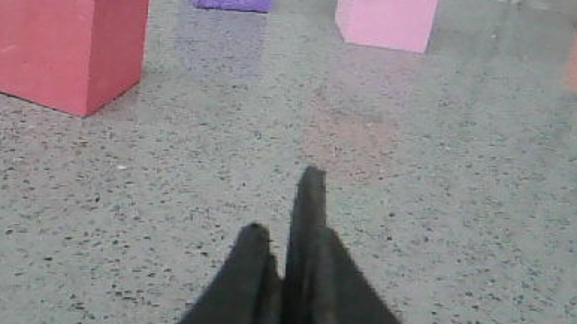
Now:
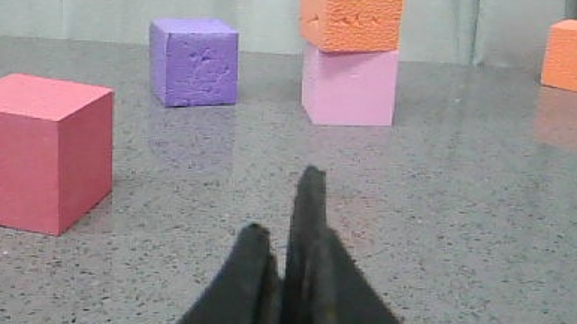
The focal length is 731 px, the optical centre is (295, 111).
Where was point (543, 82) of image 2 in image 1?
out of view
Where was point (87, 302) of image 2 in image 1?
[111, 184]
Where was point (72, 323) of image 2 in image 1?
[96, 202]
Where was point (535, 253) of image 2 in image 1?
[564, 192]
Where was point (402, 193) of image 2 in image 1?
[432, 119]
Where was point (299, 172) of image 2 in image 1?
[329, 86]
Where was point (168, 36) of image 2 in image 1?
out of view
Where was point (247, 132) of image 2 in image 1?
[278, 41]
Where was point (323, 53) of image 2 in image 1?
out of view
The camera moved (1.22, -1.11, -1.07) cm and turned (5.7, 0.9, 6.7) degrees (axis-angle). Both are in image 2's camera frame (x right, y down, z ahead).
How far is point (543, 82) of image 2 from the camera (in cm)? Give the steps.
In image 1: out of view, so can't triangulate
Estimated depth ~ 73.3 cm
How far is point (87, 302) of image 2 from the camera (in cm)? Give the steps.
In image 1: (111, 184)
Lens distortion: small
Without the rotation = (111, 184) rotated by (-5.7, -0.9, -6.7) degrees = (110, 281)
Shift in x = 110 - 87 = 23 px
Pixels from centre = 110 - 295 = -185 px
Depth = (focal length * move right - pixels from centre * move ahead) / shift = (731 * 1.22 - (-185) * (-1.07)) / 23 = (891.82 - 197.95) / 23 = 693.87 / 23 = 30.2 cm
